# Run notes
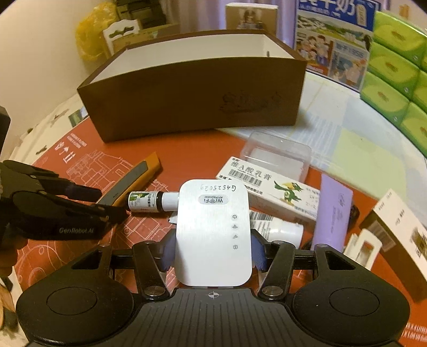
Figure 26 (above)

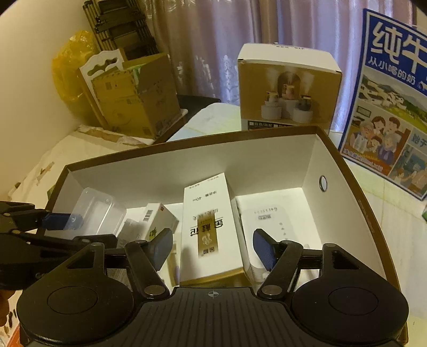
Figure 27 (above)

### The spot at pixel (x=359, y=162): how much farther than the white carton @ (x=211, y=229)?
My estimate is 11.1cm.

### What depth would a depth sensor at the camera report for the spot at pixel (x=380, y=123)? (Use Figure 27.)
That's 22.6cm.

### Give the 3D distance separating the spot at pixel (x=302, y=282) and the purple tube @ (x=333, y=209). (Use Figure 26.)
Somewhere around 7.3cm.

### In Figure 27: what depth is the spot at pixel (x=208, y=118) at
I'd estimate 44.6cm.

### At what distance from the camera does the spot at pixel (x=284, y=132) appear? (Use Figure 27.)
That's 21.2cm.

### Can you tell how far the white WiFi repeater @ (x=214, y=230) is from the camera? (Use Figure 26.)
About 12.9cm from the camera.

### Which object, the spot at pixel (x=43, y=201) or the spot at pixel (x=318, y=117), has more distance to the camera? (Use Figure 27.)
The spot at pixel (x=43, y=201).

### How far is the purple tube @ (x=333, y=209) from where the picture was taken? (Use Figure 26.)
Somewhere near 16.1cm.

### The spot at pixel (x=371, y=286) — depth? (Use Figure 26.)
It's roughly 4.5cm from the lens.

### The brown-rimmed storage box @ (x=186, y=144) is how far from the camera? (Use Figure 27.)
Somewhere near 21.8cm.

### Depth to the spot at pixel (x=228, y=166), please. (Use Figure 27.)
24.8cm, roughly.

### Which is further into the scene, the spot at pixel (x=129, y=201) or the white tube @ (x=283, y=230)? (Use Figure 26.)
The spot at pixel (x=129, y=201) is further away.

